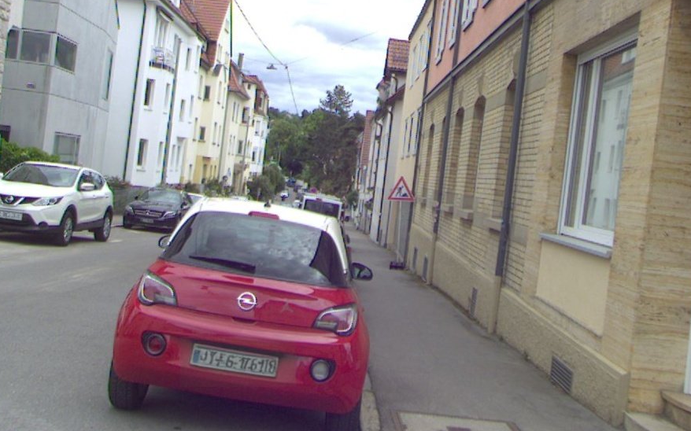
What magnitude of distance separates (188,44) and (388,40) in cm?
1513

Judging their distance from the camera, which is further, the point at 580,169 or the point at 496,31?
the point at 496,31

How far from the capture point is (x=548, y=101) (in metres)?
9.28

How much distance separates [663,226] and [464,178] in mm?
9076

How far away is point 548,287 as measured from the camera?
27.8ft

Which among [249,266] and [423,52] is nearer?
[249,266]

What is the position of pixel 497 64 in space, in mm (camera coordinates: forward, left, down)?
(12781, -2496, -2409)

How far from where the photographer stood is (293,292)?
4970 mm

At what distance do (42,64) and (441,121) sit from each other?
18984 millimetres

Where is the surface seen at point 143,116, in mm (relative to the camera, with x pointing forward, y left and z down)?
(40935, 10794, -5136)

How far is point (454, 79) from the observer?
17340mm

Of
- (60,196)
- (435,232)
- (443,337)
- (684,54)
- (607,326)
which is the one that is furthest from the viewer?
(435,232)

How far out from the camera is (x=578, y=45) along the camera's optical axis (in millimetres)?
8215

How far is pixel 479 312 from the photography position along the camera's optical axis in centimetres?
1170

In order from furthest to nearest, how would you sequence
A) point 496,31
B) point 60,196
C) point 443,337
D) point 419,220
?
point 419,220, point 60,196, point 496,31, point 443,337

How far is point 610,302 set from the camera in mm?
6532

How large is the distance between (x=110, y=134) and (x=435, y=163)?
25381 millimetres

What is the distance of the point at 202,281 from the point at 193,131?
54548 millimetres

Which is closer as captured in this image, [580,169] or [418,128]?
[580,169]

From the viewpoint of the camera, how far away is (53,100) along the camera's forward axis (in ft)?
87.7

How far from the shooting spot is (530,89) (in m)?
10.2

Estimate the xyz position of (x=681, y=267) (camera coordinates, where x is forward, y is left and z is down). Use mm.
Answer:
(5897, -2508, 373)

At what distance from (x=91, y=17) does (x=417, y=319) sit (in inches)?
892
